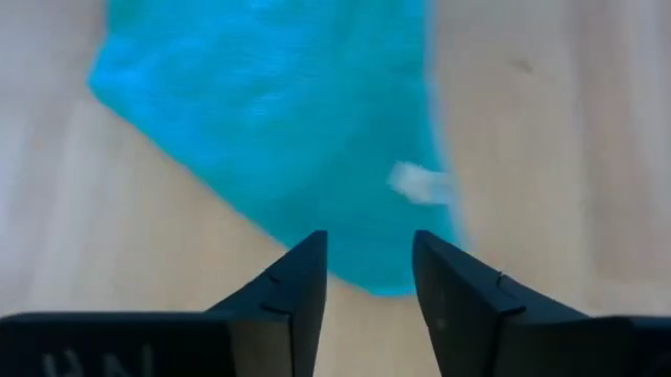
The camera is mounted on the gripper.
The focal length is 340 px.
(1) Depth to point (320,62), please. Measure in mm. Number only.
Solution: 245
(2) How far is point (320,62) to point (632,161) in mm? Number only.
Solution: 202
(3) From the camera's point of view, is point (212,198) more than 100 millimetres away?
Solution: Yep.
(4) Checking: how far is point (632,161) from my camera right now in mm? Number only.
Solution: 189
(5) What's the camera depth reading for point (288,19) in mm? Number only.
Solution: 259
